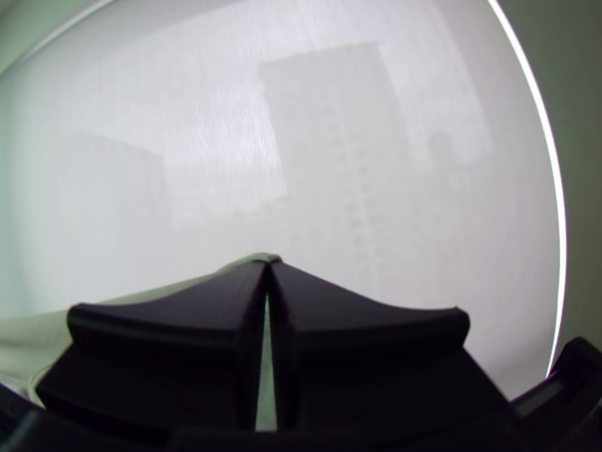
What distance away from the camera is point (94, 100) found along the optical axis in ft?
1.497

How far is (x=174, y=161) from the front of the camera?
46.1 centimetres

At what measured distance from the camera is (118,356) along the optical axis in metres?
0.037

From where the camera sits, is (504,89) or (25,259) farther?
(25,259)

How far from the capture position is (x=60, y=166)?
1.550ft

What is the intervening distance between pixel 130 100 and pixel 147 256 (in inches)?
12.24

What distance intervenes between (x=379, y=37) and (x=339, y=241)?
0.376m

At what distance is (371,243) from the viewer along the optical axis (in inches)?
18.24

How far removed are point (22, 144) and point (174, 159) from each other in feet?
1.730

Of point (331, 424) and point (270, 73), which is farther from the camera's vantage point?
point (270, 73)

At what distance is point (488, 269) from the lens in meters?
0.464

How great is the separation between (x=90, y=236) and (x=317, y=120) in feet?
1.659

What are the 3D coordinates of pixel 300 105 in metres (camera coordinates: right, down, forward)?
(0.002, -0.199, 0.446)

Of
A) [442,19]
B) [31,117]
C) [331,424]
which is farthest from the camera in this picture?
[31,117]

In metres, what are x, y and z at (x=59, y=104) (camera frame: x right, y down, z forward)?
(-0.576, -0.278, 0.461)

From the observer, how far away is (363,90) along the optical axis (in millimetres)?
442

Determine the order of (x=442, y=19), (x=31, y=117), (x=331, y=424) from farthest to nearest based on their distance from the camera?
(x=31, y=117) > (x=442, y=19) > (x=331, y=424)

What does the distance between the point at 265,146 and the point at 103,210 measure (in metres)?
0.352

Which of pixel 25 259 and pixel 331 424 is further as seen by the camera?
pixel 25 259

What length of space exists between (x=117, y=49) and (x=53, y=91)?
227mm

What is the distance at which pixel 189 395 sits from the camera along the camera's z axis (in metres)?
0.033

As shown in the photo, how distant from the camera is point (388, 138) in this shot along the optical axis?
0.448 metres

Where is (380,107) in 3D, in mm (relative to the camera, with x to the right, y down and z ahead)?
(138, -195, 443)
